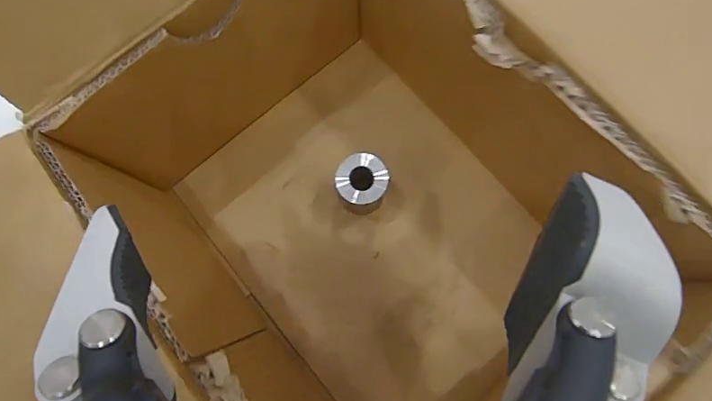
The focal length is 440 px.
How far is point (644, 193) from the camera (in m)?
0.215
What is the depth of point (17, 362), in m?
0.186
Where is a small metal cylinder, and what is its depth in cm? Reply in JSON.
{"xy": [360, 179], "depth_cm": 32.3}
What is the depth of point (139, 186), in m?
0.312
